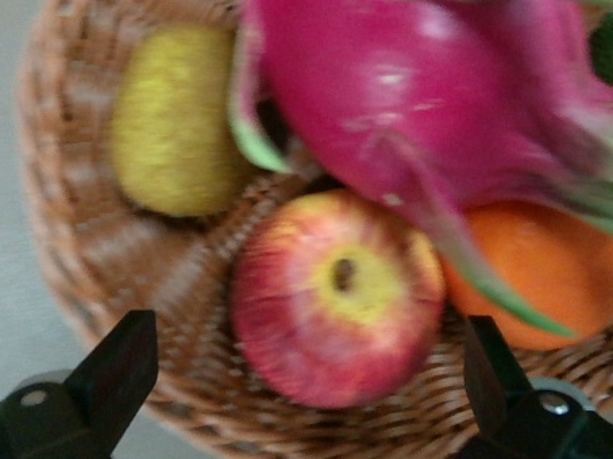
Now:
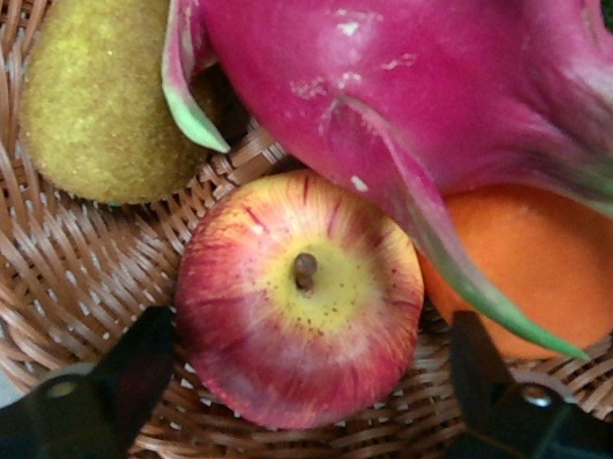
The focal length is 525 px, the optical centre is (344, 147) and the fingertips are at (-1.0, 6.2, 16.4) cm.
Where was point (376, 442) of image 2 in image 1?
[400, 423]
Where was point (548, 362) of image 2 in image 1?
[552, 355]
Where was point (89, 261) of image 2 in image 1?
[156, 264]
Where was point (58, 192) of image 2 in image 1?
[133, 205]
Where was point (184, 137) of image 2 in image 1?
[243, 160]
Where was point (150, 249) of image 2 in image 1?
[200, 256]
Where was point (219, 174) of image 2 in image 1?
[261, 192]
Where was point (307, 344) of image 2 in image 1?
[348, 334]
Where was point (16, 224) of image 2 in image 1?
[101, 232]
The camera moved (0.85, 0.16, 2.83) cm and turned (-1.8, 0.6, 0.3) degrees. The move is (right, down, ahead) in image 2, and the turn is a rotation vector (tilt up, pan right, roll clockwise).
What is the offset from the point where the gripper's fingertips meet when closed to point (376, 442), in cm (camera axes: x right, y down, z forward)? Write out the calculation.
Match in image 1: (400, 423)
Lens distortion: small
With the camera's turn undone = (400, 423) rotated by (1.8, -0.6, -0.3) degrees = (395, 402)
Shift in y = 402 - 442 = -40 px
Pixels from centre = 402 - 147 = 255 px
Depth = (focal length · move down - pixels from centre · move ahead) / shift = (525 · 0.16 - 255 · 2.83) / (-40) = (84 - 721.65) / (-40) = -637.65 / (-40) = 15.9 cm
Right of the camera = (x - centre x) · depth / focal length = (376 - 344) · 15.9 / 525 = 1.0 cm
Down from the camera = (y - centre y) · depth / focal length = (442 - 147) · 15.9 / 525 = 8.9 cm
Offset = (right, down, depth) - fingertips = (1.0, 8.9, 15.9) - (-1.0, 6.2, 16.4) = (2.0, 2.7, -0.5) cm
Between the fingers? no
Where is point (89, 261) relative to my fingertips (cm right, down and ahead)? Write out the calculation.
Match in image 1: (156, 264)
Lens distortion: small
With the camera's turn undone = (156, 264) rotated by (1.8, -0.6, -0.3) degrees = (152, 248)
Shift in x = 152 - 89 = 63 px
Pixels from centre = 152 - 344 = -192 px
Depth = (focal length · move right - pixels from centre · move ahead) / shift = (525 · 0.85 - (-192) · 2.83) / 63 = (446.25 - (-543.36)) / 63 = 989.61 / 63 = 15.7 cm
Right of the camera = (x - centre x) · depth / focal length = (89 - 344) · 15.7 / 525 = -7.6 cm
Down from the camera = (y - centre y) · depth / focal length = (261 - 147) · 15.7 / 525 = 3.4 cm
Offset = (right, down, depth) - fingertips = (-7.6, 3.4, 15.7) - (-1.0, 6.2, 16.4) = (-6.6, -2.8, -0.7) cm
Between the fingers? no
